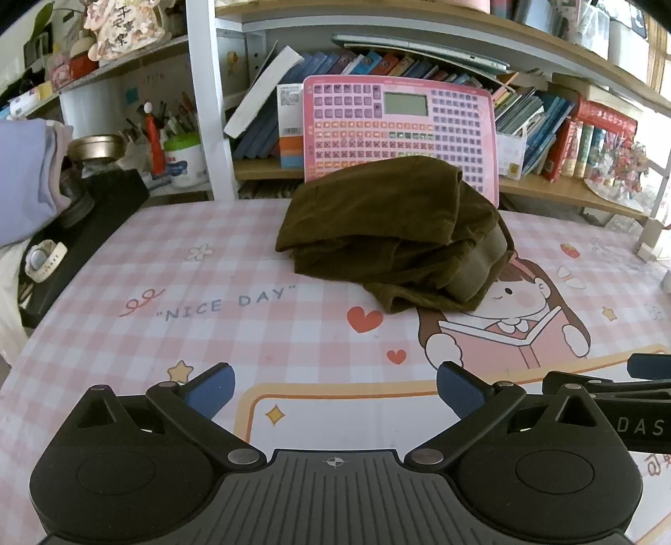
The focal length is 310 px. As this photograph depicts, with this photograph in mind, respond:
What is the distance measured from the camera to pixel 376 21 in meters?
0.38

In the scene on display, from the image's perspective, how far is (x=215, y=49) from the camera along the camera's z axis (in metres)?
0.33

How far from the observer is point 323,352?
262mm

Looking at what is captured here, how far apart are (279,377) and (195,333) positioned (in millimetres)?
99

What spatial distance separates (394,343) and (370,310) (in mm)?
45

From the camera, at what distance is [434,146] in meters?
0.43

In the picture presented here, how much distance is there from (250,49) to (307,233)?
536 mm

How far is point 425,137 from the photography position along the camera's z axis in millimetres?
422

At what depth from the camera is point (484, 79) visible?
0.41 m

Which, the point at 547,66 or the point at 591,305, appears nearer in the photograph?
the point at 591,305

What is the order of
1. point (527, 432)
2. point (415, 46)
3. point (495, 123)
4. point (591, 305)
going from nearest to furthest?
point (527, 432) → point (591, 305) → point (415, 46) → point (495, 123)

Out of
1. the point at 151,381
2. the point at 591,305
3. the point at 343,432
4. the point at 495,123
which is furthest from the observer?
the point at 495,123

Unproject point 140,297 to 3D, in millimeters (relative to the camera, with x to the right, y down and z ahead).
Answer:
(-227, 10, 313)

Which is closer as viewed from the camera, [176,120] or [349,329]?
[349,329]

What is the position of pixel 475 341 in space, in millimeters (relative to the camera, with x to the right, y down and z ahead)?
(128, 47, 266)

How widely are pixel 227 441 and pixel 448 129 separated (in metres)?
0.49

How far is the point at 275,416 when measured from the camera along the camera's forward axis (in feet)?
0.71

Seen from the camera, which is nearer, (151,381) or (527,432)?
(527,432)

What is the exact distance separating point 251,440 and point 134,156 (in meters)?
0.63

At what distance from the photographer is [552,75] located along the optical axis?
44.7 cm

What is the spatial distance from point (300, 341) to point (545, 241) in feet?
1.29

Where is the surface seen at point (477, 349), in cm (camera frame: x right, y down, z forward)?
(12.6, 5.4, 25.9)

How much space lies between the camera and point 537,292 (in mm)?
314
